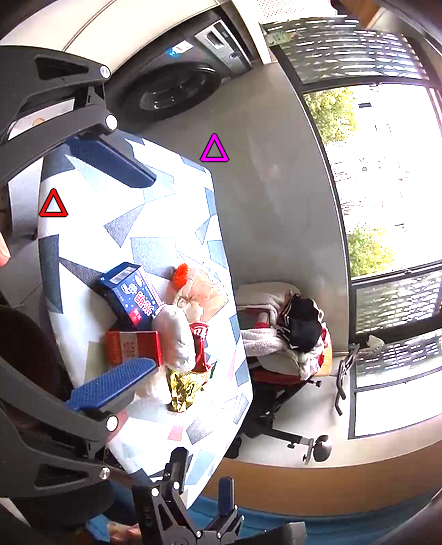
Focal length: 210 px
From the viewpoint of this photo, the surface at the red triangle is two hundred forty-five millimetres away.
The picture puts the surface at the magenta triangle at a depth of one thousand ninety-nine millimetres.
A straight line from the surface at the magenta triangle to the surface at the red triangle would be one thousand eighty-nine millimetres long.
